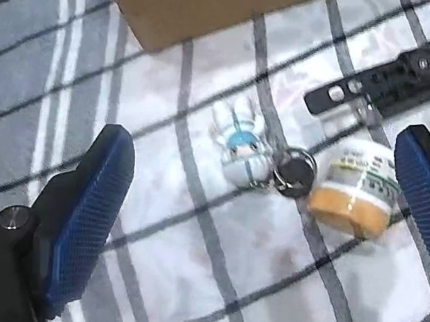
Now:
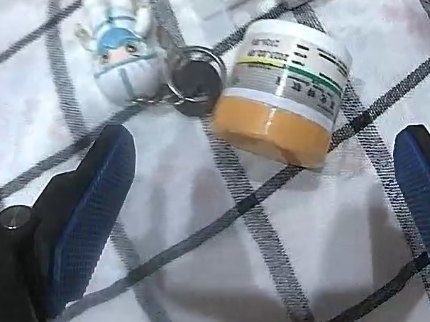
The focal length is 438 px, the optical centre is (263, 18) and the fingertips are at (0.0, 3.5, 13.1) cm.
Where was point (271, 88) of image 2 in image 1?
[354, 184]
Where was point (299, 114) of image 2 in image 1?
[370, 202]
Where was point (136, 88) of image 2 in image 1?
[255, 175]
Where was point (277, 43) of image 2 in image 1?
[361, 155]
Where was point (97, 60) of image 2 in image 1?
[226, 152]
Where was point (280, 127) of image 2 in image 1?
[357, 209]
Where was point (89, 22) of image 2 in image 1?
[218, 122]
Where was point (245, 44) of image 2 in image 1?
[336, 152]
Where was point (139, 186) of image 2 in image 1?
[241, 243]
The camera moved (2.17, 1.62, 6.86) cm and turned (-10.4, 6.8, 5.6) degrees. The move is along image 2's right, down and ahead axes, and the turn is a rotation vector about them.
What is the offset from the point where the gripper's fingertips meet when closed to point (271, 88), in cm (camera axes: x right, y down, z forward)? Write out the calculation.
Match in image 1: (354, 184)
Lens distortion: too large to triangulate
Depth ~ 12.9 cm
Right of the camera = (x - centre x) * depth / focal length = (271 - 263) * 12.9 / 438 = 0.2 cm
Down from the camera = (y - centre y) * depth / focal length = (88 - 18) * 12.9 / 438 = 2.1 cm
Offset = (right, down, depth) - fingertips = (0.2, 2.1, 12.9) - (0.0, 3.5, 13.1) = (0.2, -1.4, -0.2) cm
If I closed now, would that point be between the fingertips? maybe
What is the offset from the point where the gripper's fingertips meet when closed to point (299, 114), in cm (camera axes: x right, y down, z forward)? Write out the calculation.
Match in image 1: (370, 202)
Lens distortion: too large to triangulate
Depth ~ 12.7 cm
Right of the camera = (x - centre x) * depth / focal length = (299 - 263) * 12.7 / 438 = 1.0 cm
Down from the camera = (y - centre y) * depth / focal length = (114 - 18) * 12.7 / 438 = 2.8 cm
Offset = (right, down, depth) - fingertips = (1.0, 2.8, 12.7) - (0.0, 3.5, 13.1) = (1.0, -0.7, -0.4) cm
If I closed now, would that point be between the fingertips? yes
